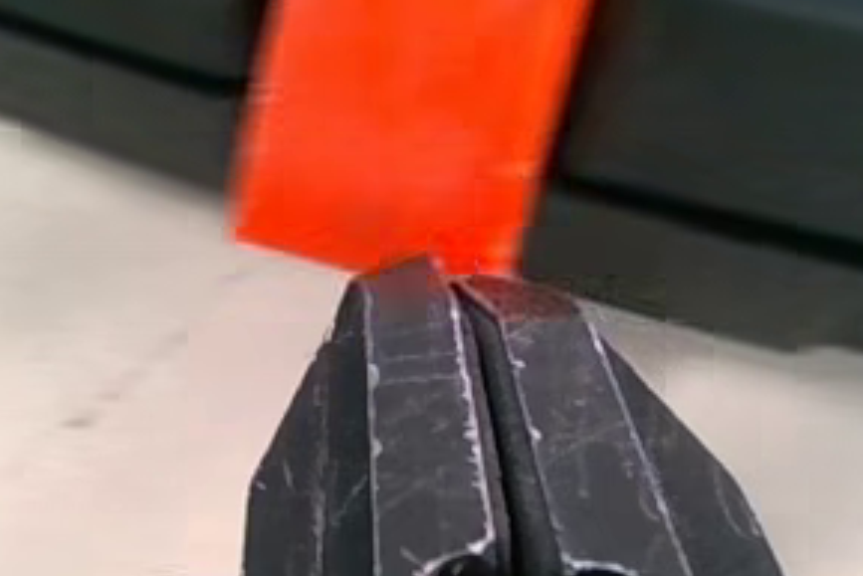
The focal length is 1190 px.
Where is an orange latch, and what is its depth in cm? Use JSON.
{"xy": [416, 114], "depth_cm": 10.6}
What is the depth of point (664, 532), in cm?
6.3
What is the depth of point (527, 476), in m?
0.07
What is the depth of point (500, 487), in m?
0.07
